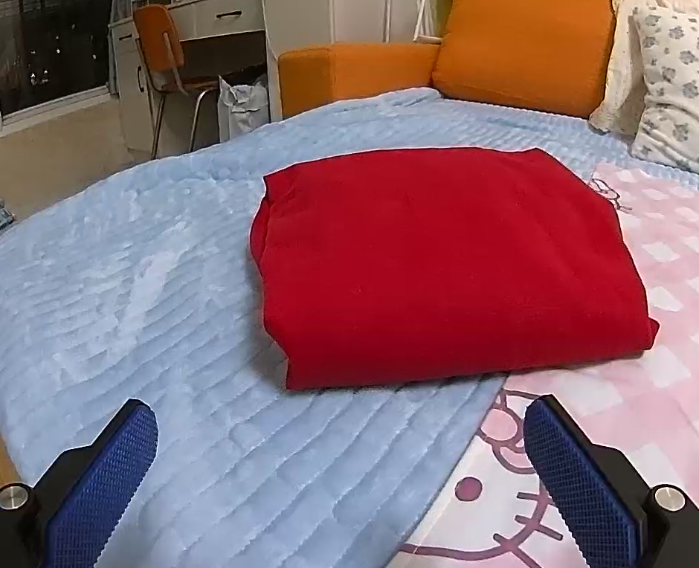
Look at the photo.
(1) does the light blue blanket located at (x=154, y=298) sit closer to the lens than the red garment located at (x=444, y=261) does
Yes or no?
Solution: no
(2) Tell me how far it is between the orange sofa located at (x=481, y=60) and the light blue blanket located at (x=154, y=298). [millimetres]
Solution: 997 mm
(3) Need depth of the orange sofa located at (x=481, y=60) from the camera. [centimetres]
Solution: 100.2 cm
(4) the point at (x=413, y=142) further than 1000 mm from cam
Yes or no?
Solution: no
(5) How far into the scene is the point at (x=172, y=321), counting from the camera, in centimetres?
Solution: 31.2 cm
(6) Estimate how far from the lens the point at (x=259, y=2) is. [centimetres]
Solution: 133.0 cm
